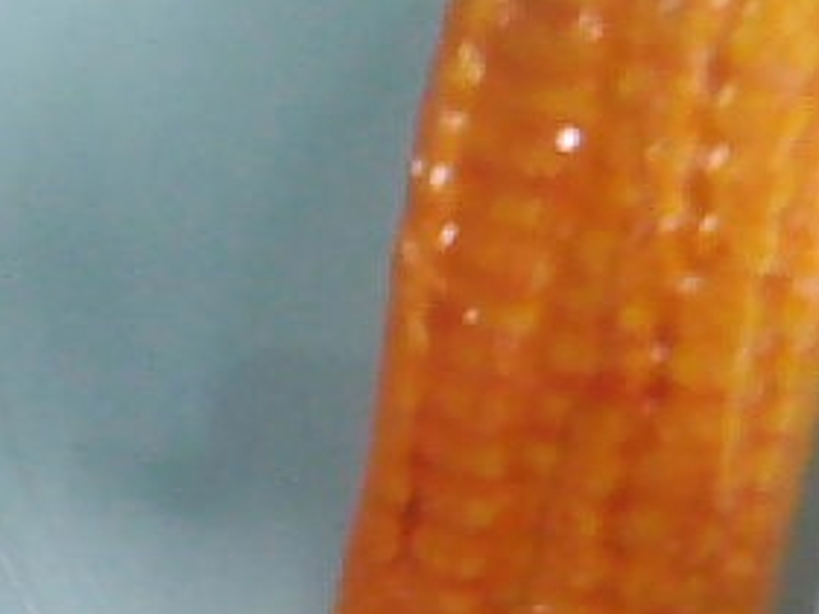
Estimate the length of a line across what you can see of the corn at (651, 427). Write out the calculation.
Physical size ≈ 3.6 cm
Edges: (385, 377), (808, 457)
Size in the image = sqrt((808 - 385)^2 + (457 - 377)^2) = 430 px
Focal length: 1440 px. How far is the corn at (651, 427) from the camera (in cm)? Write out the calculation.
Depth = focal length * physical size / size in the image = 1440 * 3.6 / 430 = 12.1 cm
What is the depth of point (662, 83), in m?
0.11
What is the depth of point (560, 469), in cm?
11.8
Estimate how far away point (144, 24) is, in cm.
16.0
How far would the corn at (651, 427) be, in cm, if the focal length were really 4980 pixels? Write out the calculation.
Depth = focal length * physical size / size in the image = 4980 * 3.6 / 430 = 41.7 cm
